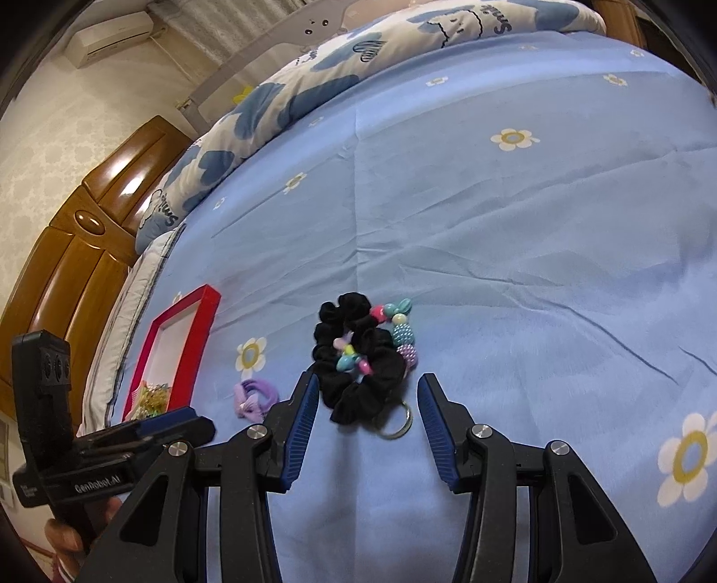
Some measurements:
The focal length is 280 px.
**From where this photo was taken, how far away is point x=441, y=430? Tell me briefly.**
About 8 centimeters.

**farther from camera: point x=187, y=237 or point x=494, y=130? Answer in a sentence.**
That would be point x=187, y=237.

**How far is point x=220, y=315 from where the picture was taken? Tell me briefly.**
Estimated at 32 centimeters.

